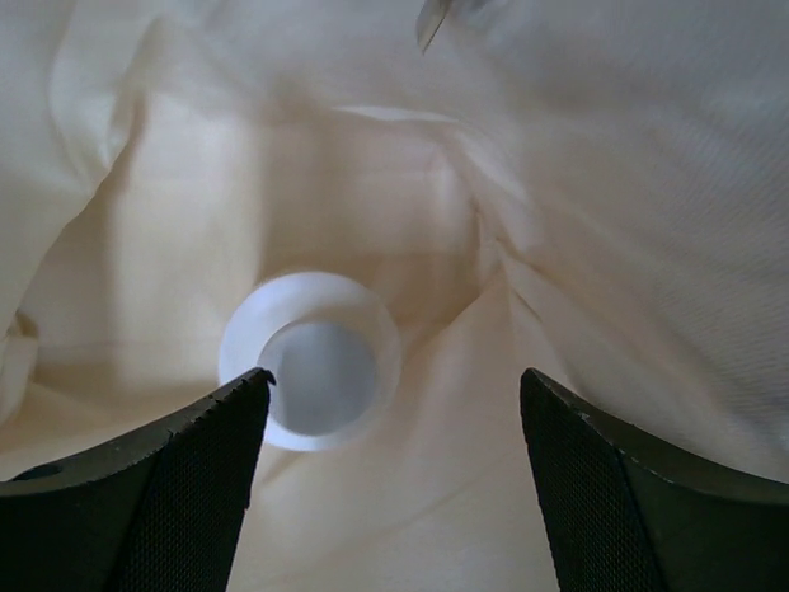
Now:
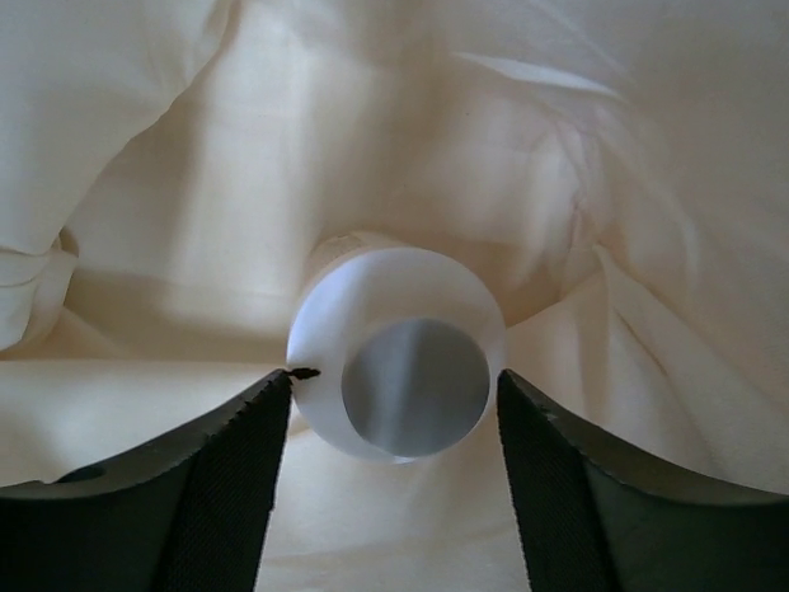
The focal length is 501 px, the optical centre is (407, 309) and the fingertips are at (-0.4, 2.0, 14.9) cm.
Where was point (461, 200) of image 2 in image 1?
[374, 222]
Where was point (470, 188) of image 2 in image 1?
[380, 211]
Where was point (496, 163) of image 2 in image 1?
[397, 185]
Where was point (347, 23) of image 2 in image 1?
[238, 96]
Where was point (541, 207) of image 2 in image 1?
[446, 216]
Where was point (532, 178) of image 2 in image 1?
[433, 192]
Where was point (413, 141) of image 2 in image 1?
[319, 181]
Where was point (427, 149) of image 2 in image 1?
[333, 185]
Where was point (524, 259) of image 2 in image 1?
[441, 263]
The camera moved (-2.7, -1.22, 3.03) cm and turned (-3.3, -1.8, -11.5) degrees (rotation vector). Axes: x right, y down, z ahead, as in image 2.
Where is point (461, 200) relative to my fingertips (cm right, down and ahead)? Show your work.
Same point in image 1: (374, 222)
Lens distortion: small
Without the rotation = (374, 222) rotated by (3.3, 1.8, 11.5) degrees = (410, 189)
Shift in x = 410 - 461 = -51 px
Pixels from centre = 410 - 407 = 3 px
Depth = (focal length * move right - pixels from centre * move ahead) / shift = (501 * (-2.7) - 3 * 3.03) / (-51) = (-1352.7 - 9.09) / (-51) = -1361.79 / (-51) = 26.7 cm
Right of the camera = (x - centre x) * depth / focal length = (461 - 407) * 26.7 / 501 = 2.9 cm
Down from the camera = (y - centre y) * depth / focal length = (200 - 309) * 26.7 / 501 = -5.8 cm
Offset = (right, down, depth) - fingertips = (2.9, -5.8, 26.7) - (-0.4, 2.0, 14.9) = (3.3, -7.8, 11.8) cm
Would the fingertips close on that exact spot? no
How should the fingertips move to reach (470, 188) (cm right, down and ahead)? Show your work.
Same point in image 1: (380, 211)
Lens distortion: small
Without the rotation = (380, 211) rotated by (3.3, 1.8, 11.5) degrees = (419, 179)
Shift in x = 419 - 470 = -51 px
Pixels from centre = 419 - 407 = 12 px
Depth = (focal length * move right - pixels from centre * move ahead) / shift = (501 * (-2.7) - 12 * 3.03) / (-51) = (-1352.7 - 36.36) / (-51) = -1389.06 / (-51) = 27.2 cm
Right of the camera = (x - centre x) * depth / focal length = (470 - 407) * 27.2 / 501 = 3.4 cm
Down from the camera = (y - centre y) * depth / focal length = (188 - 309) * 27.2 / 501 = -6.6 cm
Offset = (right, down, depth) - fingertips = (3.4, -6.6, 27.2) - (-0.4, 2.0, 14.9) = (3.8, -8.6, 12.3) cm
Would the fingertips close on that exact spot? no
